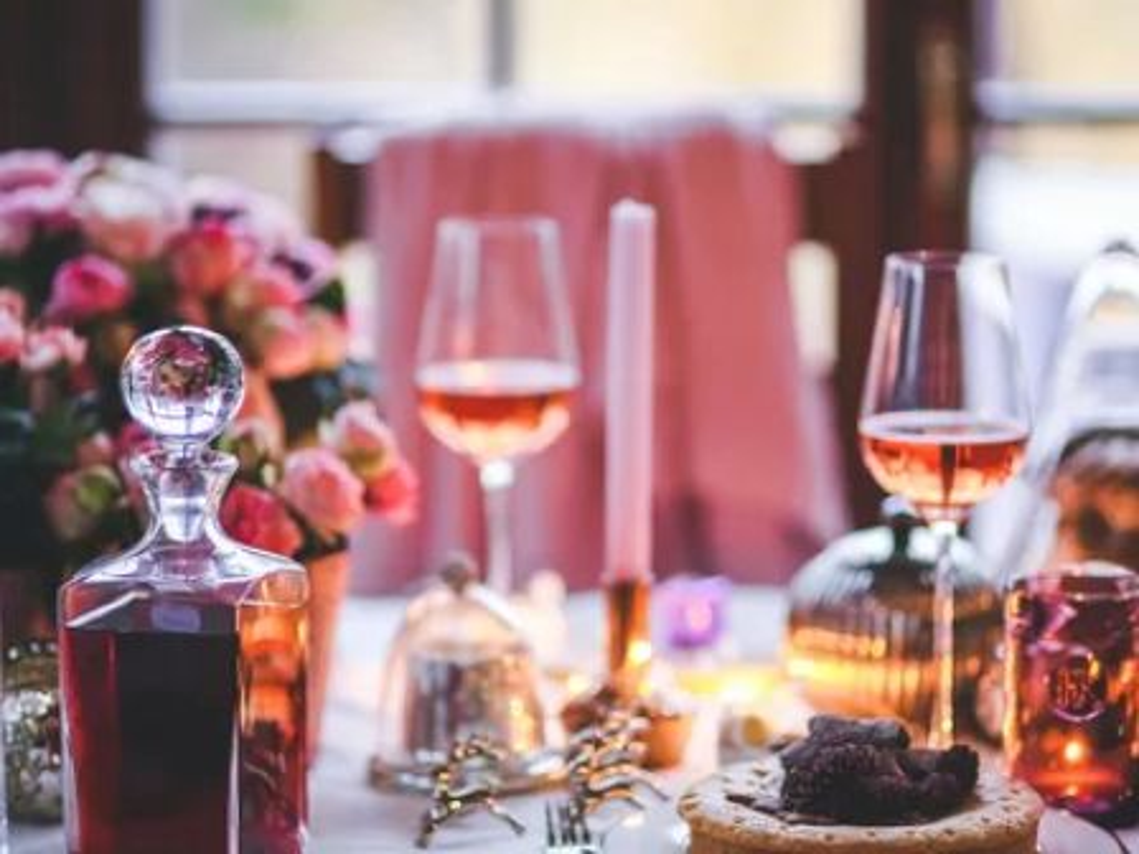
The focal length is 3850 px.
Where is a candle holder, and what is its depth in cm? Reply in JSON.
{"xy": [629, 636], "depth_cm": 181.0}
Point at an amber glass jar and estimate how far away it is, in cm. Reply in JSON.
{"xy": [886, 621], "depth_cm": 181.5}
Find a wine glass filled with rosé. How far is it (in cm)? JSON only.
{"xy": [941, 410], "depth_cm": 175.4}
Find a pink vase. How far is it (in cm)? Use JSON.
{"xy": [321, 634], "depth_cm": 178.0}
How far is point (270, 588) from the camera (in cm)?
157.9
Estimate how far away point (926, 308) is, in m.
1.744
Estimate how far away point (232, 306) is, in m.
1.838
